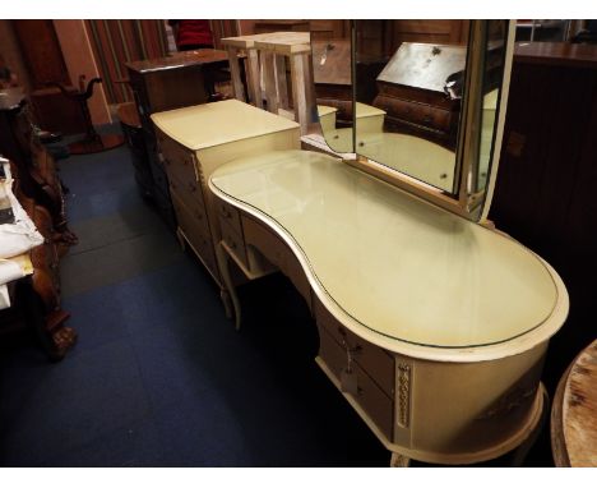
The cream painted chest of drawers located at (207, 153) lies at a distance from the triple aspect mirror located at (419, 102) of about 108.0 centimetres.
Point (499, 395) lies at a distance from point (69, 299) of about 265.6 centimetres.
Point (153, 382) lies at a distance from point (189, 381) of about 16.6 centimetres.
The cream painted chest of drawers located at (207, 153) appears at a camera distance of 285.2 centimetres.
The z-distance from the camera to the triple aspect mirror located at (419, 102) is 214.9 centimetres.
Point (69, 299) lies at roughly 361.8 centimetres from the camera.
